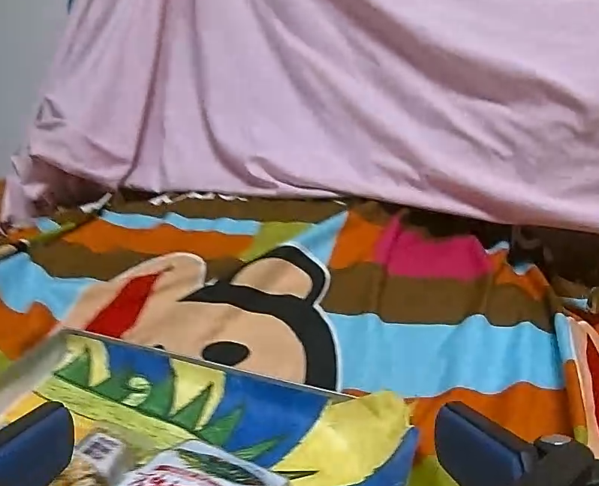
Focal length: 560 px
[request] Depth estimate for the spot at pixel <222, 279>, please.
A: 2820mm
B: 587mm
C: 990mm
D: 1671mm
[reply] B
[request] camera to the colourful box located at <218, 393> distance pls
A: 898mm
B: 1645mm
C: 490mm
[reply] C
[request] Give me the range from the camera to the spot at pixel <175, 93>.
A: 923mm
B: 1413mm
[reply] A
[request] The spot at pixel <133, 157>: more than 2000mm from the lens or not?
A: No
B: Yes
[reply] A
